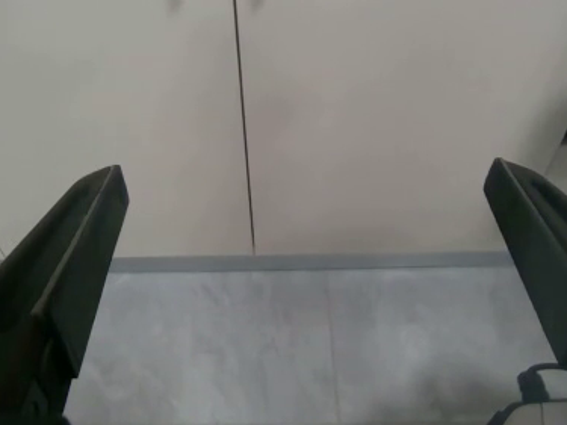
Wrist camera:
**Question:** Is the cabinet doors @ (251, 89) located more distant from the camera compared to the spot at (174, 191)?
**Answer:** No

**Question:** Compute the depth of the spot at (235, 415) in camera coordinates. Use cm.
**Answer:** 70.8

**Question:** More than 100 cm between the camera and the spot at (288, 210)?
**Answer:** No

**Question:** What depth would a depth sensor at the camera report for the spot at (281, 422)? Use cm.
**Answer:** 70.2

**Question:** At what distance from the camera does the spot at (319, 201) appear? Use cm.
**Answer:** 69.4

